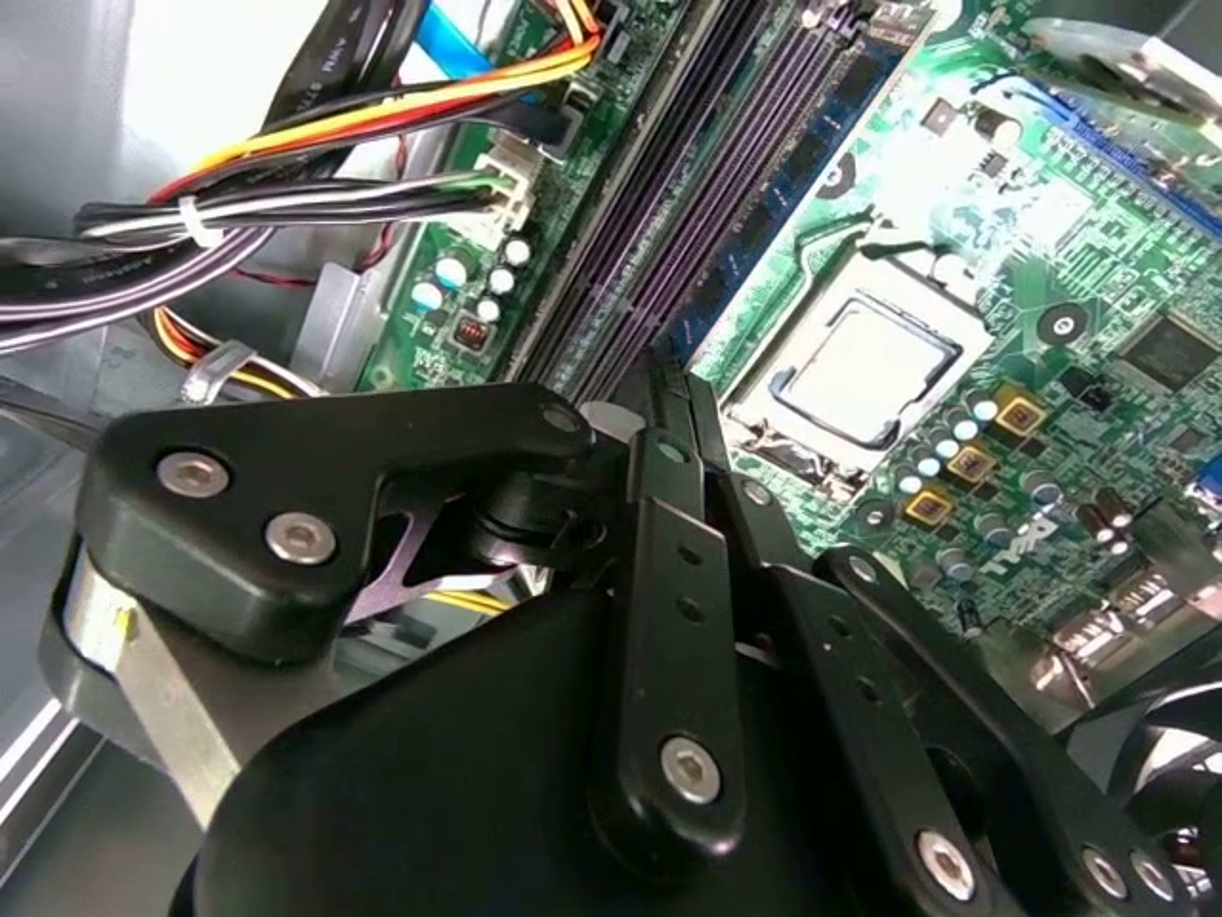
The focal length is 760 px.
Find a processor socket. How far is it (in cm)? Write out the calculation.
Pixel: (875, 342)
Edge pixels: (802, 452), (923, 276)
Apparent size = √((923 − 802)² + (452 − 276)²) = 214 px
Real size ≈ 5.7 cm
Distance = focal length × real size ÷ apparent size = 760 × 5.7 ÷ 214 = 20.2 cm
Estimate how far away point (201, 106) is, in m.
0.20
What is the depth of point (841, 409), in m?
0.21
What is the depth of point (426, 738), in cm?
6.3
